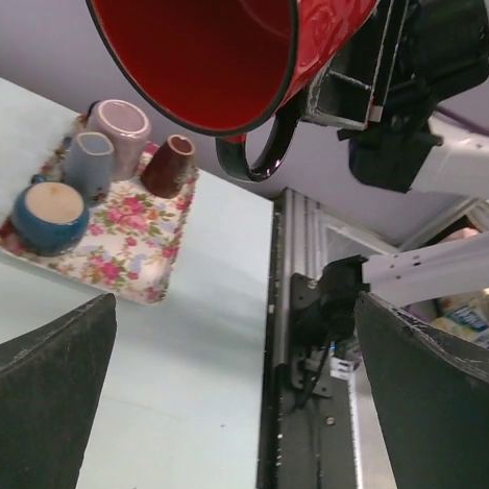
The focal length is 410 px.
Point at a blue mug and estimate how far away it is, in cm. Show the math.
Pixel: (50, 211)
Opposite edges: (32, 252), (65, 184)
Size in pixels = √((65 − 32)² + (252 − 184)²) = 76 px
Actual size ≈ 9.0 cm
Depth = focal length × actual size ÷ size in pixels = 410 × 9.0 ÷ 76 = 48.6 cm
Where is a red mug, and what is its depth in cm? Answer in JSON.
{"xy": [221, 65], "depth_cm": 18.4}
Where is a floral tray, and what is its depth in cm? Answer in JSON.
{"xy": [126, 252], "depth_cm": 55.7}
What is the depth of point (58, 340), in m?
0.102
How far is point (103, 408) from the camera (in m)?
0.436
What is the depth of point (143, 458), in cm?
42.8
